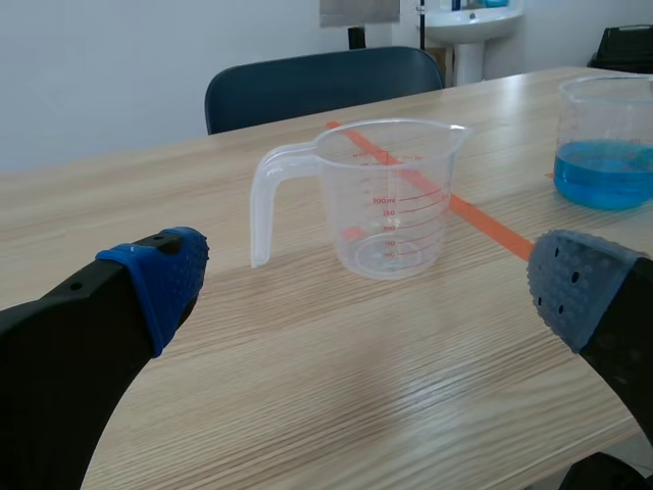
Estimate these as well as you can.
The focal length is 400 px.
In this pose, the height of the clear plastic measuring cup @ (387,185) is 9 cm.
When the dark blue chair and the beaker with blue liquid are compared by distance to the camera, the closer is the beaker with blue liquid.
